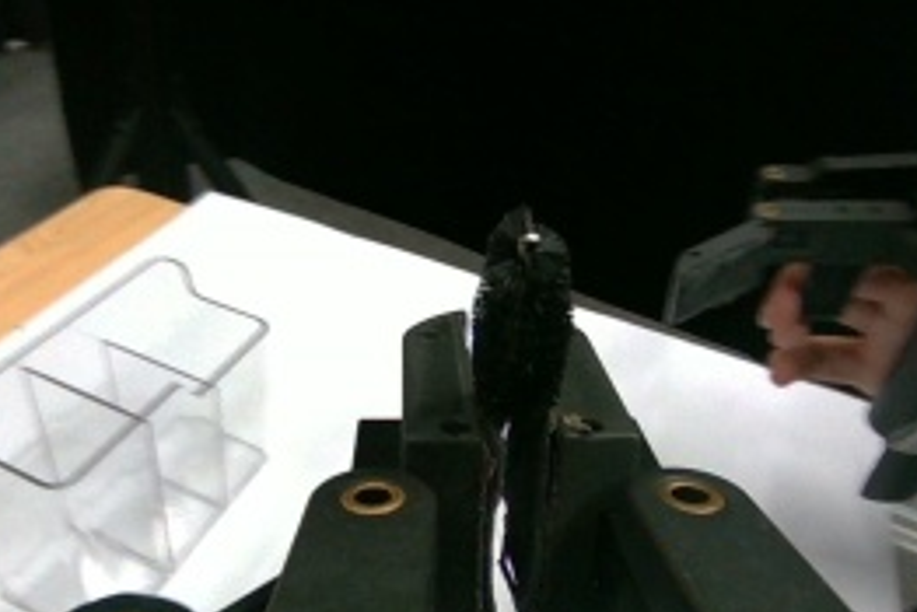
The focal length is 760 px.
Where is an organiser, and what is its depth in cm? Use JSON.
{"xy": [89, 484], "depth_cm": 25.3}
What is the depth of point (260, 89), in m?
1.494
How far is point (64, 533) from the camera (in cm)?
25.9
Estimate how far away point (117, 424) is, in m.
0.280
